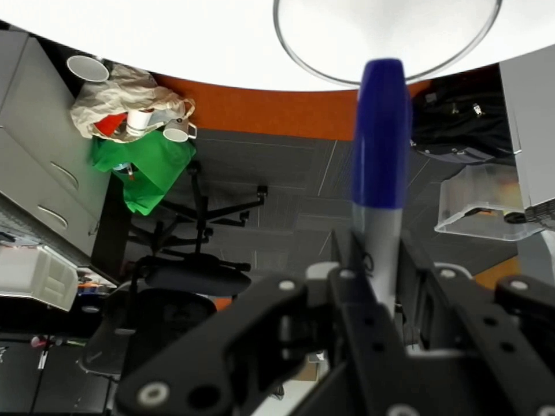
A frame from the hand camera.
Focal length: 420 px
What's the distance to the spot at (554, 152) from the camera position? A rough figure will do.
1.0 m

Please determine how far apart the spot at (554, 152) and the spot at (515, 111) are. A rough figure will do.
0.2 m

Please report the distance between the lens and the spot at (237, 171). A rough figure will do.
2.2 m

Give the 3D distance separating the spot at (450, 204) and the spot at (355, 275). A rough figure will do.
2.1 m

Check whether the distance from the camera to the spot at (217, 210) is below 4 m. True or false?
true

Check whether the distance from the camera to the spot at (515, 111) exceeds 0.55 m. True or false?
true

